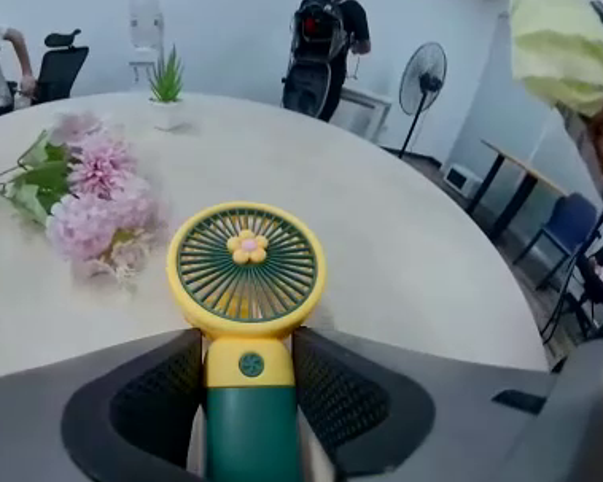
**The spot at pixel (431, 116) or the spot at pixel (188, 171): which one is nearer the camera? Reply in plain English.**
The spot at pixel (188, 171) is in front.

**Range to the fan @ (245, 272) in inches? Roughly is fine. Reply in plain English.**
Estimated at 4 in.

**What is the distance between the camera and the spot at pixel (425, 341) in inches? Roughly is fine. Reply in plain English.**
That's 7 in.

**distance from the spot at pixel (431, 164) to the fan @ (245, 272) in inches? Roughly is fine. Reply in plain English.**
That's roughly 166 in.

